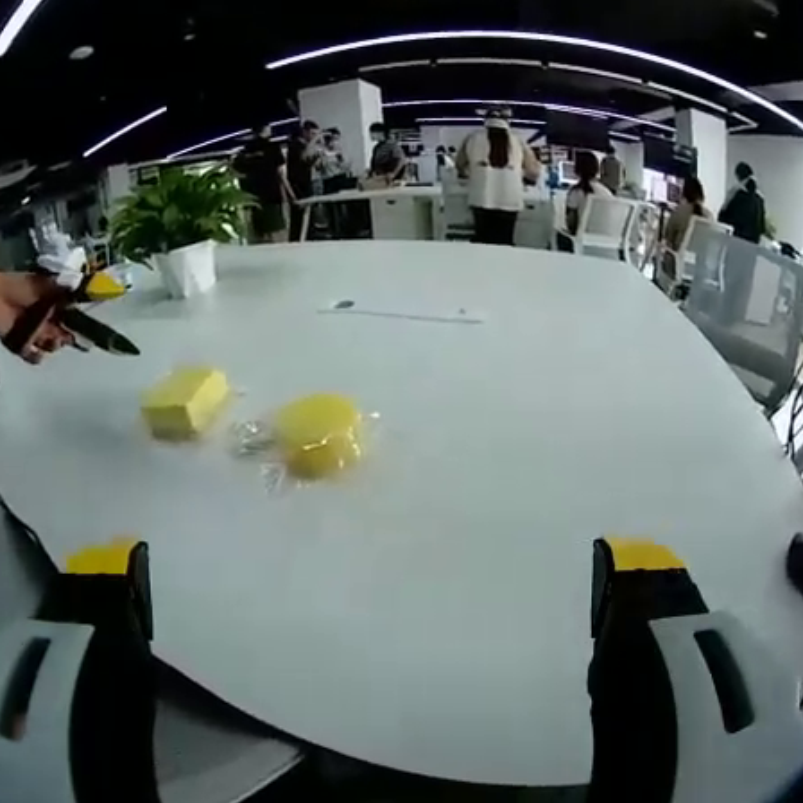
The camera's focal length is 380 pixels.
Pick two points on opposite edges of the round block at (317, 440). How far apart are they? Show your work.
Physical size: about 7.8 cm
Opposite edges: (314, 395), (321, 477)
Size in the image = sqrt((321 - 314)^2 + (477 - 395)^2) = 82 px
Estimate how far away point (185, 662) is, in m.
0.174
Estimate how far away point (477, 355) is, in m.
0.482
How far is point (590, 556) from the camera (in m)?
0.221
